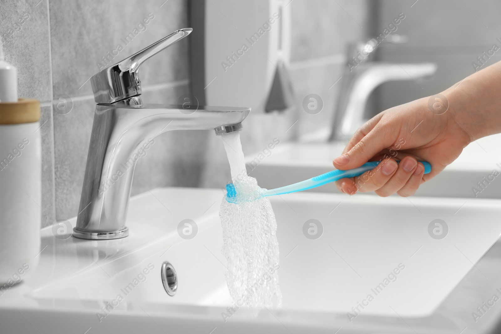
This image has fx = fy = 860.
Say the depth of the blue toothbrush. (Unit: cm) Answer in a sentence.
By my estimate, the blue toothbrush is 73.8 cm from the camera.
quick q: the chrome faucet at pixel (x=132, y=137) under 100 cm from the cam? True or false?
true
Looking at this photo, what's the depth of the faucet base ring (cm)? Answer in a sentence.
From the viewpoint of this photo, the faucet base ring is 74.2 cm away.
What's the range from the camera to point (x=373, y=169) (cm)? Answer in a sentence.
The distance between the lens and point (x=373, y=169) is 78.5 cm.
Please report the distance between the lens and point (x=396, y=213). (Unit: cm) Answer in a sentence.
The depth at point (x=396, y=213) is 89.1 cm.
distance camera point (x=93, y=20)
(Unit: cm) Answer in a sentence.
In this image, the depth of point (x=93, y=20) is roughly 83.3 cm.
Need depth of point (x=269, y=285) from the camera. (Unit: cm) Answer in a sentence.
From the viewpoint of this photo, point (x=269, y=285) is 70.8 cm away.
